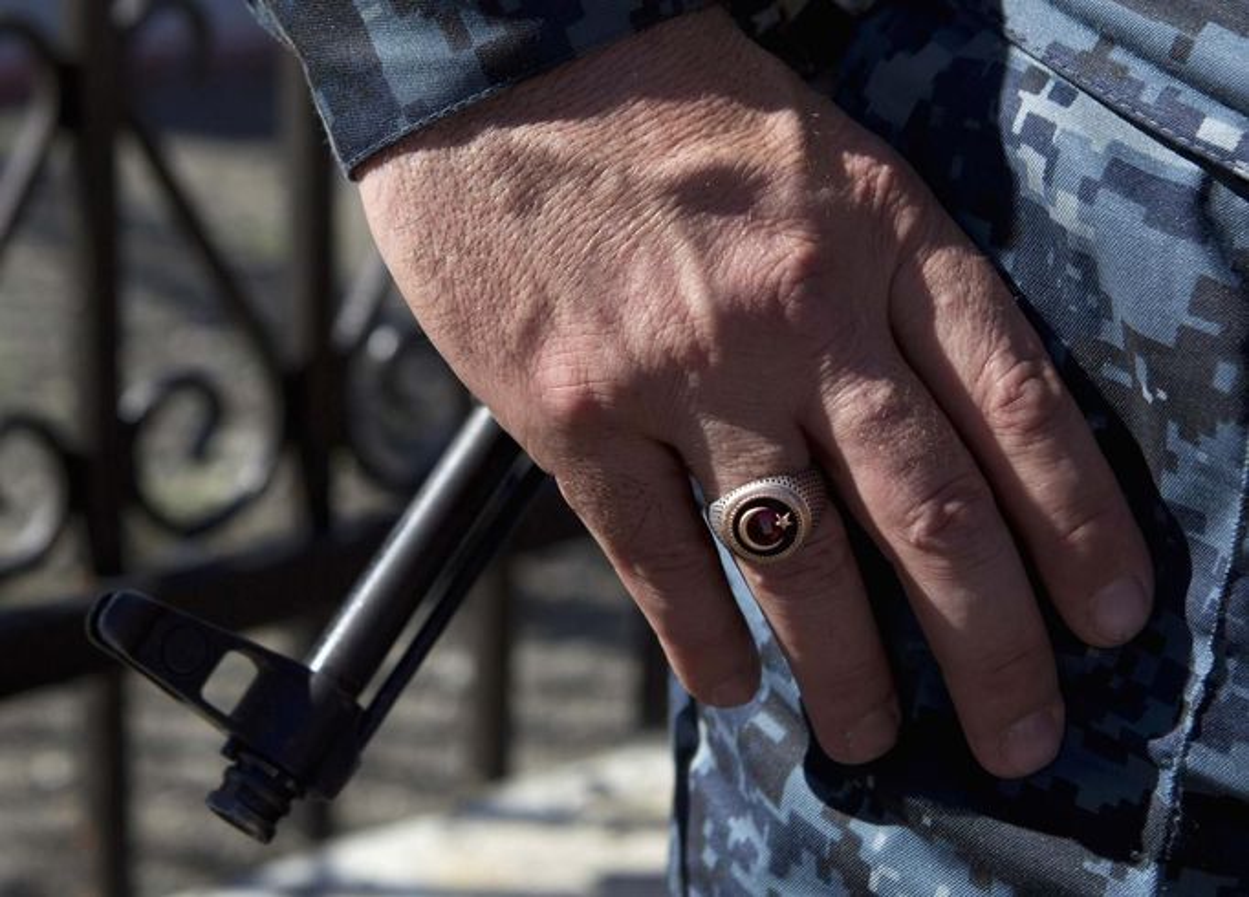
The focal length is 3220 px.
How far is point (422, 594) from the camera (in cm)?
69.2
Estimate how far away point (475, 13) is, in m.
0.640
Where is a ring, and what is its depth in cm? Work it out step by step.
Position in the image: (770, 515)
Endpoints: (716, 537), (825, 491)
Size in pixels = √((825 − 716)² + (537 − 491)²) = 118 px
Actual size ≈ 2.3 cm
Distance from the camera = focal length × actual size / size in pixels = 3220 × 2.3 / 118 = 62.8 cm
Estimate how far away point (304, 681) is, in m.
0.687
